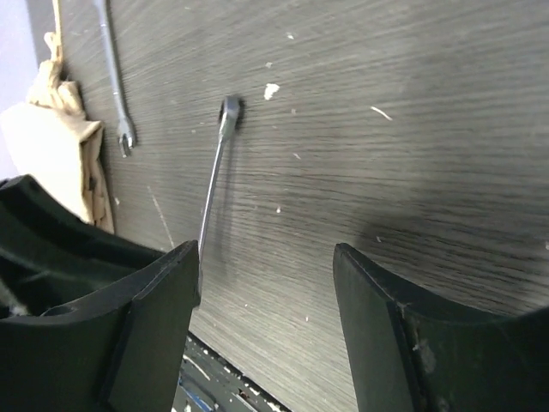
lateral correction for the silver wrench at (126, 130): Left.
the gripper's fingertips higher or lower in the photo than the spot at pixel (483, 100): Lower.
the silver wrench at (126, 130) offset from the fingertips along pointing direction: 6.9 in.
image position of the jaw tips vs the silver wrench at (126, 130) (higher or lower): Lower.
